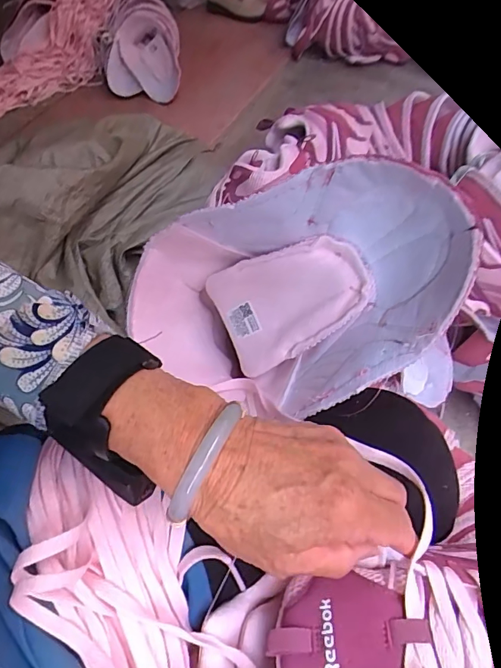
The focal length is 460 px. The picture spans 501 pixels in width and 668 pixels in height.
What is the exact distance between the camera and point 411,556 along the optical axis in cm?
23.7

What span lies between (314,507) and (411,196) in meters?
0.163

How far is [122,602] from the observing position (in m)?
0.250

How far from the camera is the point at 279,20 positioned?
151.4cm

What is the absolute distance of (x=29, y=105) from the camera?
51.32 inches

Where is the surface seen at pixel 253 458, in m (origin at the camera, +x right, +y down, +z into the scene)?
(0.001, 0.058, 0.216)

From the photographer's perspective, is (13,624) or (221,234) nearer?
(13,624)

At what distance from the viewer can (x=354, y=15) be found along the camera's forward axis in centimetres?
127.7

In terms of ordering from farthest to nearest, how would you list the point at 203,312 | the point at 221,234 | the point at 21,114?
the point at 21,114 → the point at 203,312 → the point at 221,234

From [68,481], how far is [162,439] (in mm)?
105

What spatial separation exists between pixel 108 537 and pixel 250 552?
0.318 feet

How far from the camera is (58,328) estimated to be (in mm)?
223

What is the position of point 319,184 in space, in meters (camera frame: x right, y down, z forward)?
(0.037, -0.079, 0.245)

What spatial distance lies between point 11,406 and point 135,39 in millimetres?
1437

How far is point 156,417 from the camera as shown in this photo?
0.214m

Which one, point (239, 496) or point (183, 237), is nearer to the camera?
point (239, 496)

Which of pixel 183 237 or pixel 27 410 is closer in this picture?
pixel 27 410

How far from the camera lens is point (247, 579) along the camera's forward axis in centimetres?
28.0

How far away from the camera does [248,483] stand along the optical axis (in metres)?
0.210

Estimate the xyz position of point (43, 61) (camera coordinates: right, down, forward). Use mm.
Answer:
(-614, -809, 1377)

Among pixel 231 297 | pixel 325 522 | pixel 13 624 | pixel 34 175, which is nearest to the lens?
pixel 325 522

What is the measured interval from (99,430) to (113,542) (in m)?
0.085

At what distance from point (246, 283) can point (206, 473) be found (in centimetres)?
16.3
